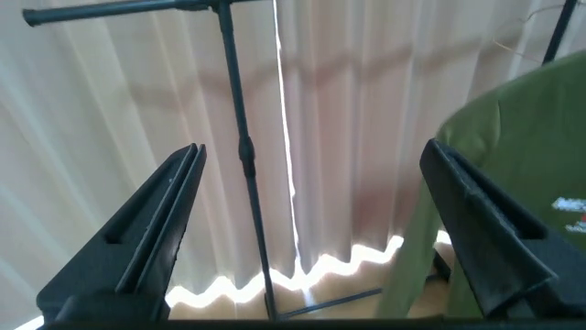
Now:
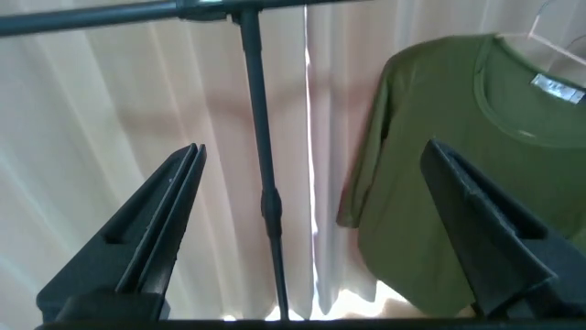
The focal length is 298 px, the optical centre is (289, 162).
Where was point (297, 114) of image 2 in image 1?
[272, 89]
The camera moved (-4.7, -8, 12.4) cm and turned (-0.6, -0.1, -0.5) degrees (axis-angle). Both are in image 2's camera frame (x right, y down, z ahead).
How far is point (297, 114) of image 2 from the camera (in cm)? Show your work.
Same point in image 1: (272, 89)
Lens distortion: small
With the camera's turn undone = (272, 89) rotated by (0.6, 0.1, 0.5) degrees = (273, 86)
Parallax in y = 86 - 114 = -28 px
Pixels from centre = 86 - 162 = -76 px
Depth = (focal length * move down - pixels from centre * move ahead) / parallax = (298 * (-8) - (-76) * 12.4) / (-28) = (-2384 - (-942.4)) / (-28) = -1441.6 / (-28) = 51.5 cm
